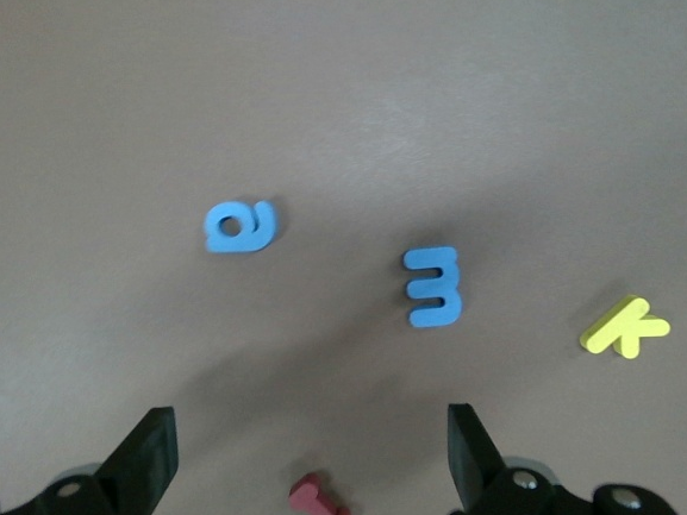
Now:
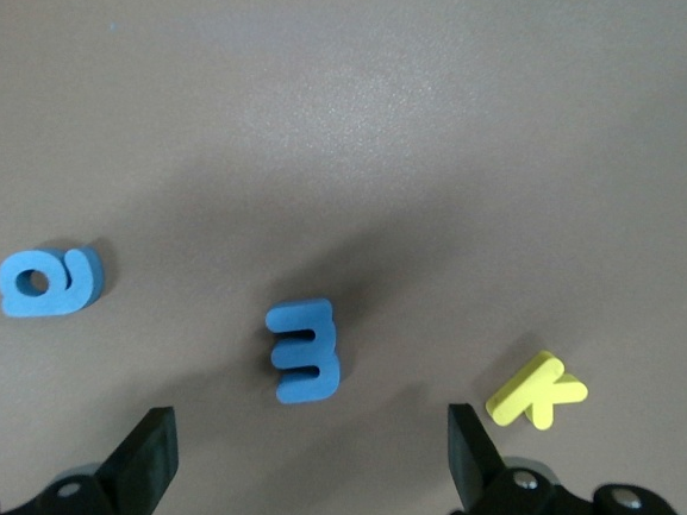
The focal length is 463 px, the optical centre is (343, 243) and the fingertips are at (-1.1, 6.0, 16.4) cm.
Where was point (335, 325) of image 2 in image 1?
[458, 266]
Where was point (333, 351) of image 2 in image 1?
[457, 286]
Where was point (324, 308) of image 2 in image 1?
[450, 253]
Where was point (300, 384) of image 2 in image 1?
[429, 312]
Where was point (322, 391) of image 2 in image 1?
[446, 318]
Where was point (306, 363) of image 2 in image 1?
[435, 294]
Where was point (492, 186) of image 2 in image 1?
[587, 157]
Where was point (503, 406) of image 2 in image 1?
[595, 337]
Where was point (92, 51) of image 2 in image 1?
[277, 55]
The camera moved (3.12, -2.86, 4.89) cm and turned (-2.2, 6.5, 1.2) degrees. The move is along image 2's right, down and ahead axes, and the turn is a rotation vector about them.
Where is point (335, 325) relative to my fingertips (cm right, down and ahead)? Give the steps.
Match in image 1: (458, 266)
Lens distortion: small
Corrected for the turn = (458, 266) rotated by (2.2, -6.5, -1.2) degrees = (404, 246)
Parallax in y = 246 − 325 = -79 px
Pixels from centre = 246 − 243 = 3 px
Depth = (focal length × move down − pixels from centre × move ahead) / parallax = (463 × (-2.86) − 3 × 4.89) / (-79) = (-1324.18 − 14.67) / (-79) = -1338.85 / (-79) = 16.9 cm
Right of the camera = (x − centre x) × depth / focal length = (335 − 343) × 16.9 / 463 = -0.3 cm
Down from the camera = (y − centre y) × depth / focal length = (325 − 243) × 16.9 / 463 = 3.0 cm
From the fingertips = (right, down, depth) − fingertips = (-0.3, 3.0, 16.9) − (-1.1, 6.0, 16.4) = (0.8, -3.0, 0.5) cm
Between the fingers? no
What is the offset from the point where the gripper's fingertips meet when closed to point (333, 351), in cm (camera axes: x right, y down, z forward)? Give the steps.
Match in image 1: (457, 286)
Lens distortion: small
Corrected for the turn = (457, 286) rotated by (2.2, -6.5, -1.2) degrees = (403, 266)
Parallax in y = 266 − 351 = -85 px
Pixels from centre = 266 − 243 = 23 px
Depth = (focal length × move down − pixels from centre × move ahead) / parallax = (463 × (-2.86) − 23 × 4.89) / (-85) = (-1324.18 − 112.47) / (-85) = -1436.65 / (-85) = 16.9 cm
Right of the camera = (x − centre x) × depth / focal length = (333 − 343) × 16.9 / 463 = -0.4 cm
Down from the camera = (y − centre y) × depth / focal length = (351 − 243) × 16.9 / 463 = 3.9 cm
From the fingertips = (right, down, depth) − fingertips = (-0.4, 3.9, 16.9) − (-1.1, 6.0, 16.4) = (0.7, -2.1, 0.5) cm
Between the fingers? no
